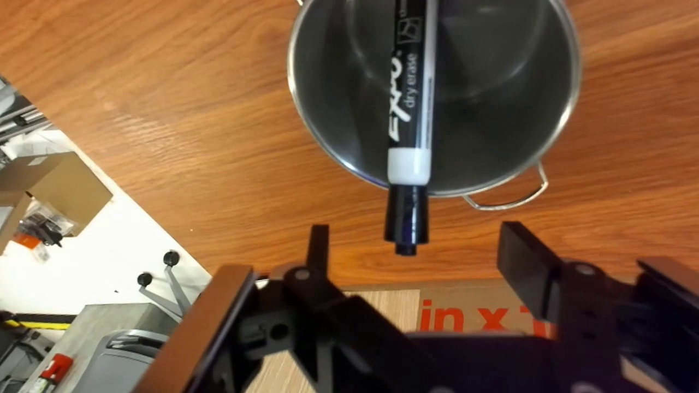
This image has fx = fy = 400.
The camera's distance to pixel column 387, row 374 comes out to 7.3 cm.
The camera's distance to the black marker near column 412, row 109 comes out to 14.8 cm.
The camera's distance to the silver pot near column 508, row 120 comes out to 16.8 cm.
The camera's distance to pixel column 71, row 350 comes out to 193.4 cm.
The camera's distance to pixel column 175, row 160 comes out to 30.3 cm.
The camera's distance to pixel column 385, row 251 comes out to 31.2 cm.
